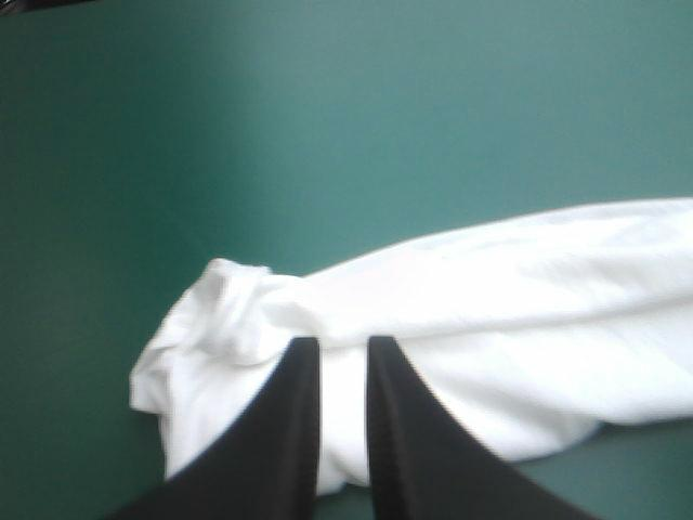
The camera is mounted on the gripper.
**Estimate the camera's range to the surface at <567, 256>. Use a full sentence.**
From where the picture was taken, the surface at <567, 256> is about 0.329 m away.

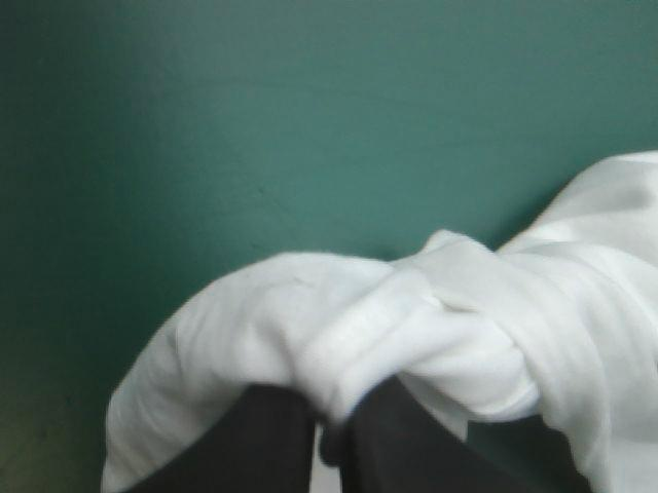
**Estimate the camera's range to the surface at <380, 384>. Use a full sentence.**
From where the picture was taken, the surface at <380, 384> is about 0.087 m away.

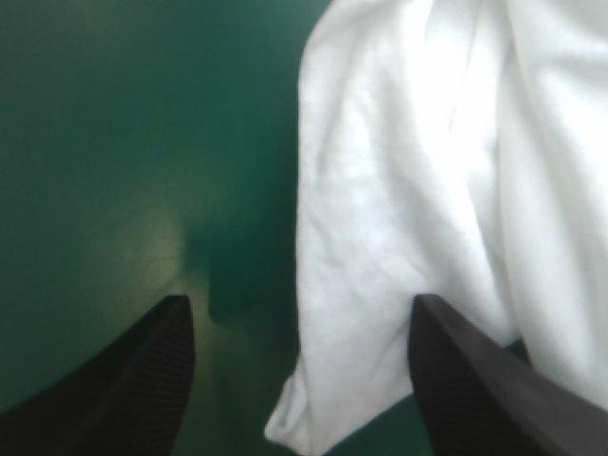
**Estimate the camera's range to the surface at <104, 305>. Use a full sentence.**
From where the picture was taken, the surface at <104, 305> is about 0.140 m away.

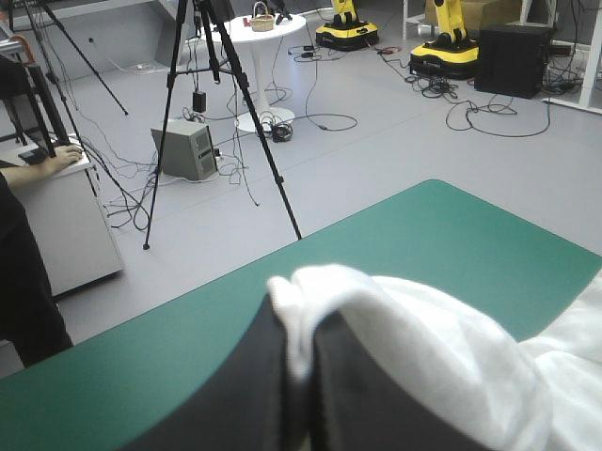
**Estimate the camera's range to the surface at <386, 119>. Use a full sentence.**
From where the picture was taken, the surface at <386, 119> is about 3.163 m away.

